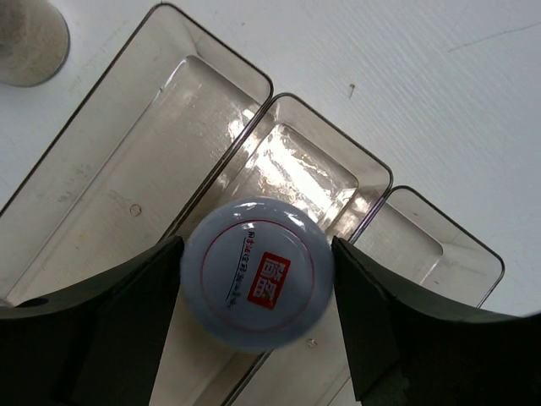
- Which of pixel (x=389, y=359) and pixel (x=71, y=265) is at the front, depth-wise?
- Pixel (x=389, y=359)
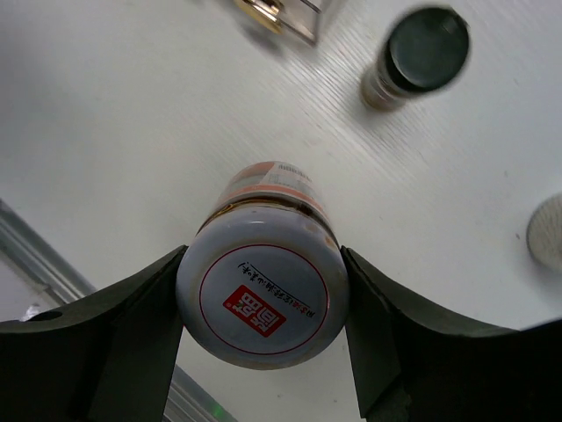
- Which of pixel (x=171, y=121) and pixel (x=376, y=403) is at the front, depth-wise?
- Pixel (x=376, y=403)
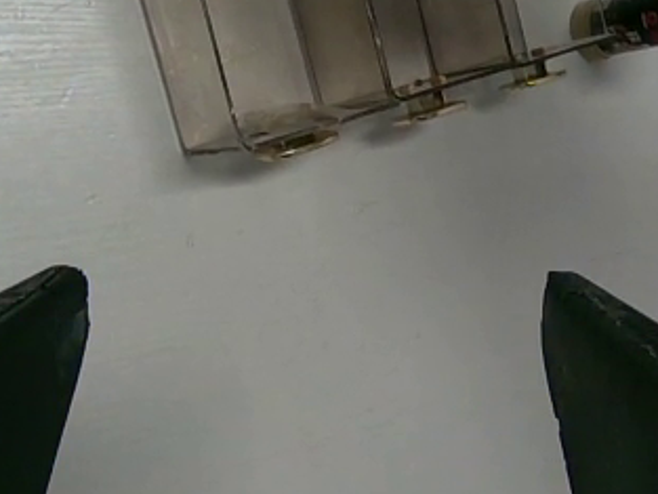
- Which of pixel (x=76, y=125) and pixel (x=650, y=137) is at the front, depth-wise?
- Pixel (x=76, y=125)
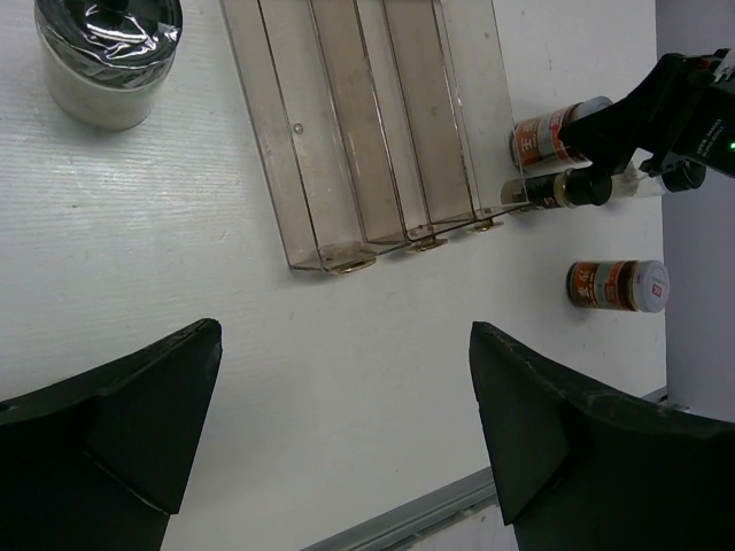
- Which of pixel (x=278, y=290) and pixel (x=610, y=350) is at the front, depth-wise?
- Pixel (x=278, y=290)
